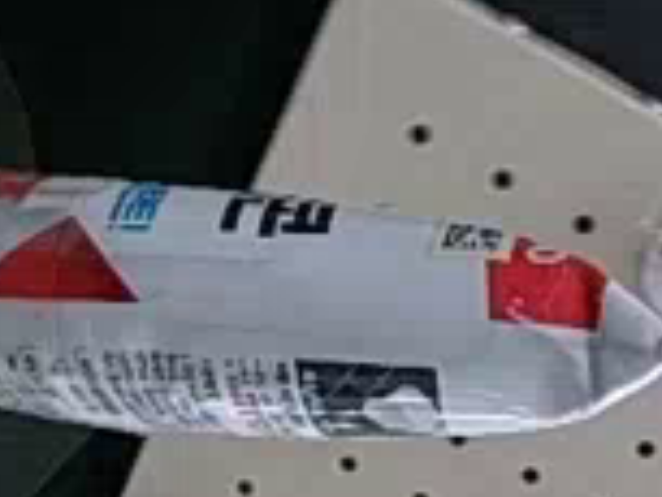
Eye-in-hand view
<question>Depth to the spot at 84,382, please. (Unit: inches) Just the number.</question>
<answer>4.1</answer>
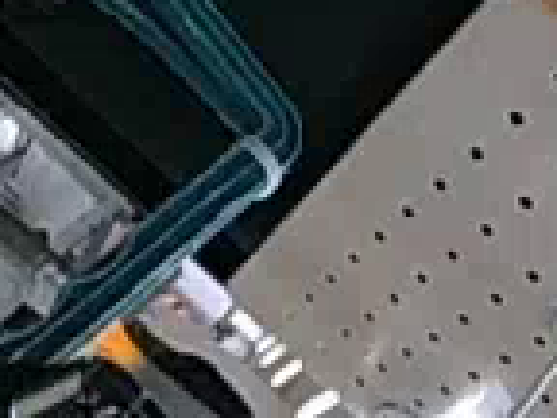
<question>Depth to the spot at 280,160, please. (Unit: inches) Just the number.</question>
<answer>9.2</answer>
